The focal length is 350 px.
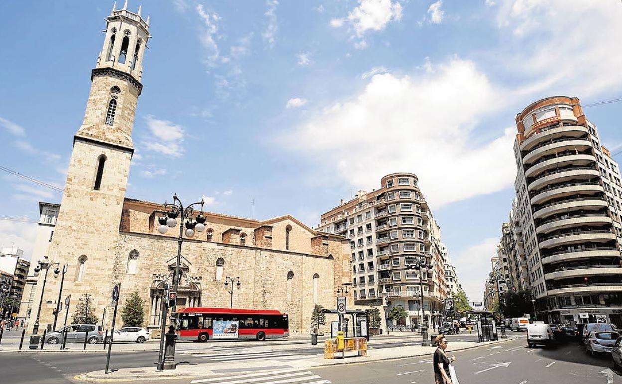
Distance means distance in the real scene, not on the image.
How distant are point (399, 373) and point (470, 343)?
1754cm

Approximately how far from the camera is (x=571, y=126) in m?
53.0

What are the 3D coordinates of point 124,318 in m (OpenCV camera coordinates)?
(-17.93, 12.18, 33.53)

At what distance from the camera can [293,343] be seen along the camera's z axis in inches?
1094

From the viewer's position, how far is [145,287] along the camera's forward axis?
119ft

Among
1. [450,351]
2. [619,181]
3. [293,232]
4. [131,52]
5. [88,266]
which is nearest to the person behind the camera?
[450,351]

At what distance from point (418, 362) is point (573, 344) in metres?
17.8

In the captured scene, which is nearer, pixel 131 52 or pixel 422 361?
pixel 422 361

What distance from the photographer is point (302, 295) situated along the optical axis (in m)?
46.6

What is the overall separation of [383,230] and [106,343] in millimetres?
50204

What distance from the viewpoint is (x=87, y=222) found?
34500 millimetres

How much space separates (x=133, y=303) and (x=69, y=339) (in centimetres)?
784

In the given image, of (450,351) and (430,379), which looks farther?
(450,351)

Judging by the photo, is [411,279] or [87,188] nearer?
[87,188]

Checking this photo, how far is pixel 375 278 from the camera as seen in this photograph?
65.7 metres

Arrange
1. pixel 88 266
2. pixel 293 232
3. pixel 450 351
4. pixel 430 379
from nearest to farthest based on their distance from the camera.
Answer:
pixel 430 379 → pixel 450 351 → pixel 88 266 → pixel 293 232

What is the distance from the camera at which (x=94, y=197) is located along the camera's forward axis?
117 ft

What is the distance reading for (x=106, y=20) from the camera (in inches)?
1588

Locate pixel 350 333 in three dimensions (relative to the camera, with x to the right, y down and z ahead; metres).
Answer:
(4.76, 17.26, 42.50)

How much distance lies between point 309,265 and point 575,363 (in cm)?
3604

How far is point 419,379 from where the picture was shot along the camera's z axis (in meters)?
11.2

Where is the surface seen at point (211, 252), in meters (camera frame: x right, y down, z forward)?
(-11.94, 7.27, 41.91)

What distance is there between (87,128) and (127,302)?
1861cm
